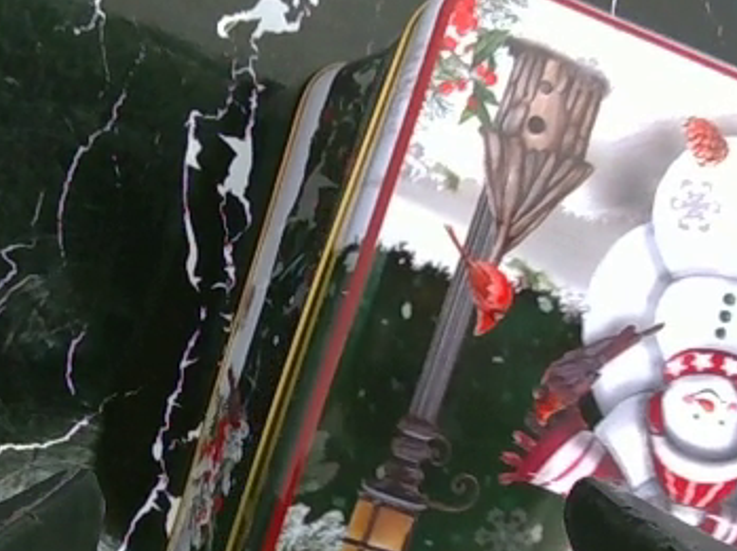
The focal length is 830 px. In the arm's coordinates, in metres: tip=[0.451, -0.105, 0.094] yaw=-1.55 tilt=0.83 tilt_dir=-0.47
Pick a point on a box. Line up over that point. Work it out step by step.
Box: at (564, 252)
Going straight down, the gripper lands at: (334, 502)
Error right in the image ≈ 0.044 m
Error up in the image ≈ 0.045 m
Image right, in the arm's axes = (cos(yaw), sin(yaw)) = (cos(-1.55), sin(-1.55)) = (0.021, -1.000)
Image up, in the arm's axes = (-sin(yaw), cos(yaw)) = (1.000, 0.021)
Move = error right × image right + error up × image up = 0.044 × (0.021, -1.000) + 0.045 × (1.000, 0.021) = (0.046, -0.043) m
Goal = tip + move = (0.451, -0.105) + (0.046, -0.043) = (0.497, -0.148) m
Length of the move = √(0.046² + (-0.043)²) = 0.063 m
Lined up before the move (within 0.02 m)? 0.063 ≥ 0.02, so no
